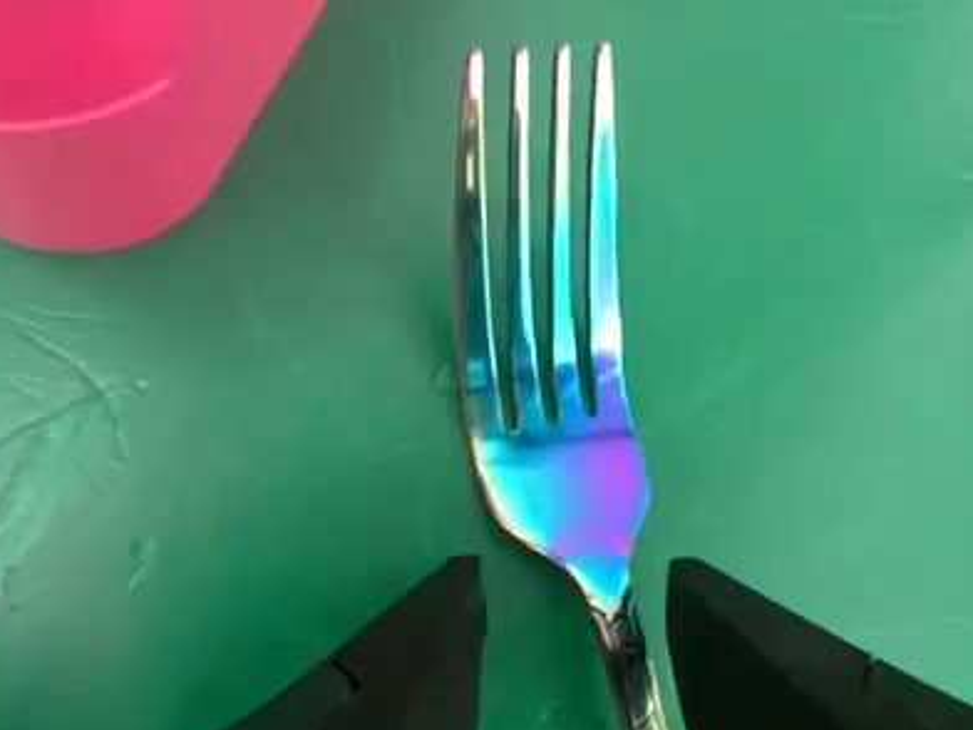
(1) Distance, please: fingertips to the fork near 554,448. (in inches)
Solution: About 1.0 in.
